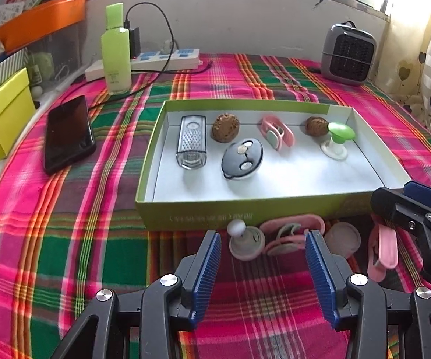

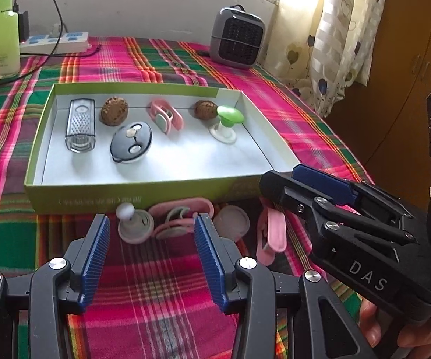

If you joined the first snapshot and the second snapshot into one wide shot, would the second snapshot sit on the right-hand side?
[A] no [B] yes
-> B
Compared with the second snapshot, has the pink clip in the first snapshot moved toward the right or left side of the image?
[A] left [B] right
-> B
